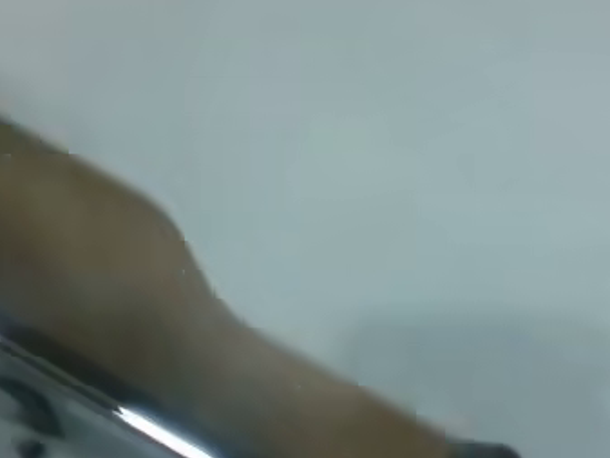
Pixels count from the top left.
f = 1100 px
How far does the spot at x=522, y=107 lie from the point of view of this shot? 406 millimetres
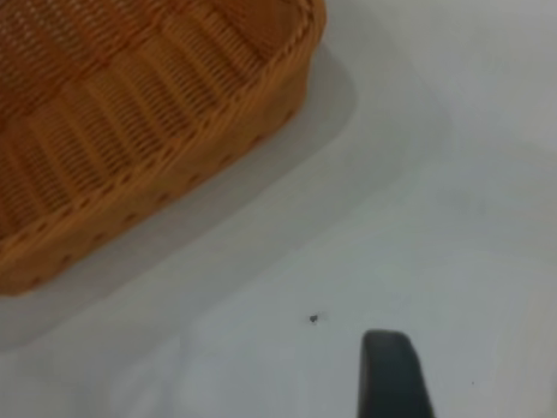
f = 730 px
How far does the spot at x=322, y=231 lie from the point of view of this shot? 429 millimetres
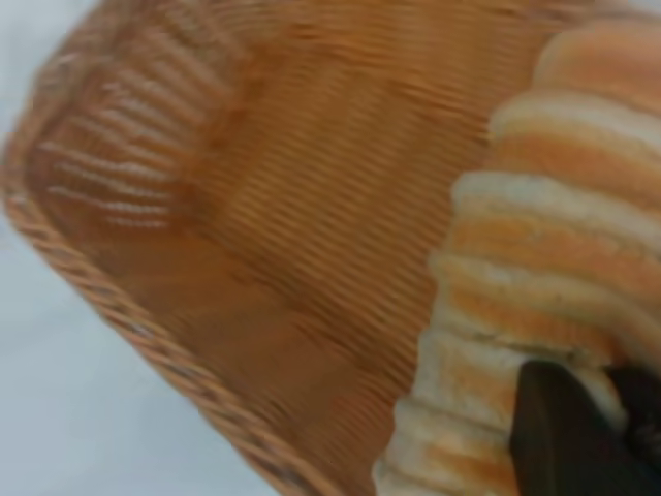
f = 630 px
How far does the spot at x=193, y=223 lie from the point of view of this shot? 350 millimetres
